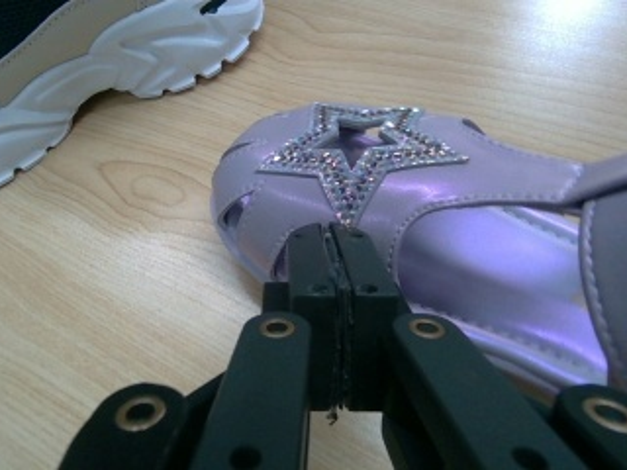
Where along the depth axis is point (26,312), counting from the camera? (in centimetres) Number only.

14.3

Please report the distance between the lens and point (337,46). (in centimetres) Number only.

21.2

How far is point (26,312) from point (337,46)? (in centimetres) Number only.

18.0

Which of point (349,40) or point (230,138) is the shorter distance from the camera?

point (230,138)

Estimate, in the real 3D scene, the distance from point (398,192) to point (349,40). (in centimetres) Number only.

14.8

